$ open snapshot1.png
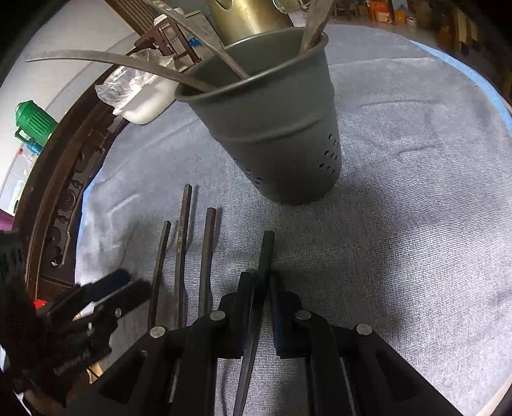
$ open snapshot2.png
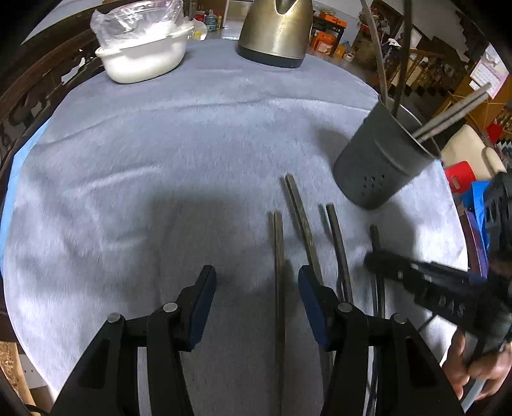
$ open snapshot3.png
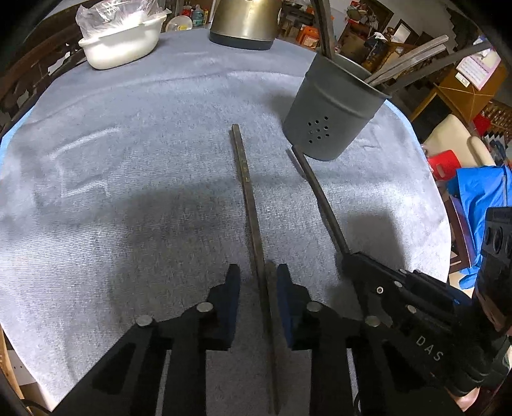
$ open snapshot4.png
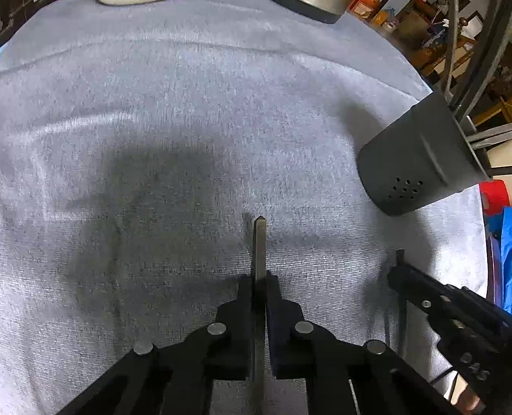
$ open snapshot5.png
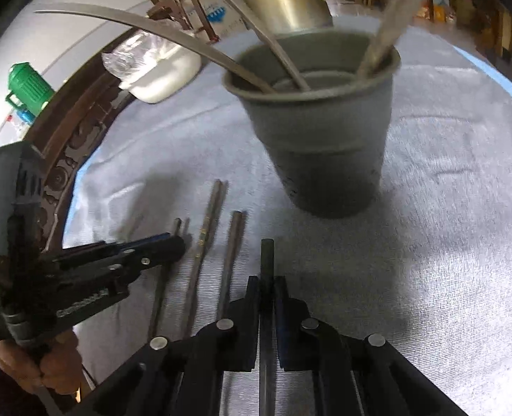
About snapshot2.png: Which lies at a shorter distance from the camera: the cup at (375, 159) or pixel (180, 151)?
cup at (375, 159)
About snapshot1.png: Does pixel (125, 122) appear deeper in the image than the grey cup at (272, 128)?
yes
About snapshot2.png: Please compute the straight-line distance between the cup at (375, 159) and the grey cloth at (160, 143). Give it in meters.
0.203
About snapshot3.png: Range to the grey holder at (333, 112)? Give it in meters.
0.133
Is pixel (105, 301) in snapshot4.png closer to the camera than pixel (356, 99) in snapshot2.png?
yes
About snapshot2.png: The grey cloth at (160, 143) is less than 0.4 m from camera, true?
yes
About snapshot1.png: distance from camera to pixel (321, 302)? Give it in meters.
0.109
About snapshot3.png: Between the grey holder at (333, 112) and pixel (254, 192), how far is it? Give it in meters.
0.094
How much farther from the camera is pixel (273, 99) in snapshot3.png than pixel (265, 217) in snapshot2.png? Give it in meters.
0.059
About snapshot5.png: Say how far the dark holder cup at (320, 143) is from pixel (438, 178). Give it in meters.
0.120
